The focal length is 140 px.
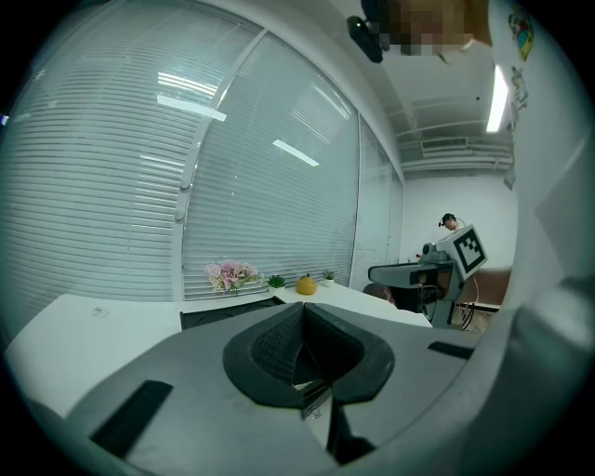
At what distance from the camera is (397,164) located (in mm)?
2288

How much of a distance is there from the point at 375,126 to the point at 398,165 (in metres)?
1.406

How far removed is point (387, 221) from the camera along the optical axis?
1779mm

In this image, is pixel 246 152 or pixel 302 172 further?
pixel 302 172

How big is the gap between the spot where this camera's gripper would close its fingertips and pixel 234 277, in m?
0.403

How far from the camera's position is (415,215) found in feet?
8.651

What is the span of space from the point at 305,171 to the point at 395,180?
2456 mm

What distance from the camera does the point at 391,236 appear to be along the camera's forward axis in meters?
2.031

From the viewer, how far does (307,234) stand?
0.742 metres

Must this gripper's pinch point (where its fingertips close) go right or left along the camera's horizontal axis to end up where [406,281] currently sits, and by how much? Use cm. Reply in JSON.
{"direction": "right", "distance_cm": 14.8}

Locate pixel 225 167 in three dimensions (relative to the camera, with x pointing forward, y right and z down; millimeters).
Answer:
(447, -267, -252)

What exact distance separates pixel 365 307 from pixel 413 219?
3.208 meters

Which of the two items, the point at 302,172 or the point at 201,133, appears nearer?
the point at 201,133

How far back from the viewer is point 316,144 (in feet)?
2.426

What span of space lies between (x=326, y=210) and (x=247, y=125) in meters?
0.607

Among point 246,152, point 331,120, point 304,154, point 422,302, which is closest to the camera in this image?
point 422,302

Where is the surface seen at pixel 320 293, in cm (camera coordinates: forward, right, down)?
(65.0, 10.5, 27.5)

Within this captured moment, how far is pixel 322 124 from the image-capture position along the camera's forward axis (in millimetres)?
762

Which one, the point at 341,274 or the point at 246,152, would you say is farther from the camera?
the point at 341,274

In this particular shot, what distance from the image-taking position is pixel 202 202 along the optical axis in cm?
41.1

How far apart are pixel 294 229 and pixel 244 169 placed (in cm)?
34.8

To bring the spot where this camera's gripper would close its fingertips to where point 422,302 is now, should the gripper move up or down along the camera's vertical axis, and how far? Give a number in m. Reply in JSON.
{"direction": "down", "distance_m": 0.064}

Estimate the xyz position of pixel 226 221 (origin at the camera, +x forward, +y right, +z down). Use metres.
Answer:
(0.473, -0.261, -0.055)

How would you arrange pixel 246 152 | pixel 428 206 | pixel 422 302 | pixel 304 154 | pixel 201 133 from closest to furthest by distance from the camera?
pixel 422 302, pixel 201 133, pixel 246 152, pixel 304 154, pixel 428 206

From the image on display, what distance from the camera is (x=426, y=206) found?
8.086 ft

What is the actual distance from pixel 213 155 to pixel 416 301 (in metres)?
0.689

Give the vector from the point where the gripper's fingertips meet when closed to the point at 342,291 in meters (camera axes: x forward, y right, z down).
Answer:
(0.590, 0.226, 0.238)
